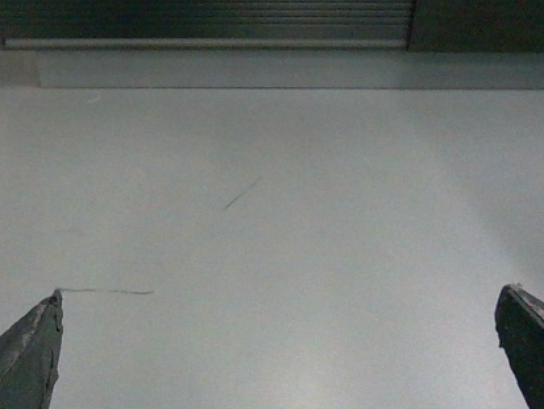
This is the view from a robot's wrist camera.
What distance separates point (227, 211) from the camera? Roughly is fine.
1.18 m

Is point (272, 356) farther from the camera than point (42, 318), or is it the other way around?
point (272, 356)

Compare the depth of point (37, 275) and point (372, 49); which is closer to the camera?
point (37, 275)

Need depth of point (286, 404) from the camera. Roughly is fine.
0.77 m

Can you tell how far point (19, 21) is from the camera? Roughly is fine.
1.62 m

